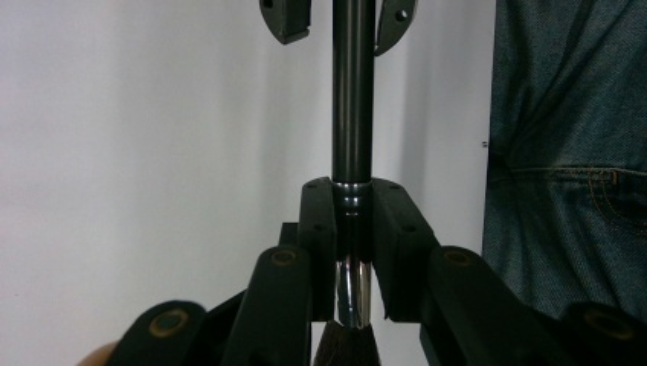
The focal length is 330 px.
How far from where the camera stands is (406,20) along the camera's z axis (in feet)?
0.408

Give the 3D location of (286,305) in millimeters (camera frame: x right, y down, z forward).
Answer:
(-6, 21, 56)

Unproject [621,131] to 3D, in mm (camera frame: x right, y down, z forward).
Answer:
(190, -32, 207)

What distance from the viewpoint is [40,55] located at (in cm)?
20.5

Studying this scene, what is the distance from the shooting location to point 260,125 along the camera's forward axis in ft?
0.622

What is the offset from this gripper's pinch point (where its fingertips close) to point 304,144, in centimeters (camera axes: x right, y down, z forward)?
(-2.0, -2.8, 7.5)

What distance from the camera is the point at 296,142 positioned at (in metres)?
0.188

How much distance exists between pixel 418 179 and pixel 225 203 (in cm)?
11.2

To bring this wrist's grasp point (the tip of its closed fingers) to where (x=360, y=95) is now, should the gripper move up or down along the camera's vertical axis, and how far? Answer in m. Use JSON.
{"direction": "up", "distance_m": 0.028}

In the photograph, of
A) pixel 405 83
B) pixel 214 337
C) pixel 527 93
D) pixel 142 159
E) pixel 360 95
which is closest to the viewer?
pixel 214 337

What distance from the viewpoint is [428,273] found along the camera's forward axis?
0.223ft

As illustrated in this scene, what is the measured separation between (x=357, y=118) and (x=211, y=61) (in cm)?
14.1

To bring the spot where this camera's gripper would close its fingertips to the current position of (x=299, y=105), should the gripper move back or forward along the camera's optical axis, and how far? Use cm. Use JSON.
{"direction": "forward", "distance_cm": 7.4}

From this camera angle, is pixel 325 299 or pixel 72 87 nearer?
pixel 325 299

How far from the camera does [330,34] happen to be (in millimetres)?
182

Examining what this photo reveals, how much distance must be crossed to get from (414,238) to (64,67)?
238 mm

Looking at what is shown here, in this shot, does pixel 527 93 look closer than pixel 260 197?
No

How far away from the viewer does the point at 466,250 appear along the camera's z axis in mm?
71

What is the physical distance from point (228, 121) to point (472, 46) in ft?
0.459

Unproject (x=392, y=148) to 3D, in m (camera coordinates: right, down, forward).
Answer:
(0.039, -0.018, 0.181)

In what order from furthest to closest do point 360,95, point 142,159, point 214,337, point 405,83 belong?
point 142,159
point 405,83
point 360,95
point 214,337

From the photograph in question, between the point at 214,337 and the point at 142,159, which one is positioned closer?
the point at 214,337

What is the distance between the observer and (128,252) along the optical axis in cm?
20.4

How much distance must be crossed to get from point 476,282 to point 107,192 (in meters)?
0.217

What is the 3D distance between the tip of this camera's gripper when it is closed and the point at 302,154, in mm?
81

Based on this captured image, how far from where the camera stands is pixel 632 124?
0.674ft

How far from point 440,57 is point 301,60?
0.075 metres
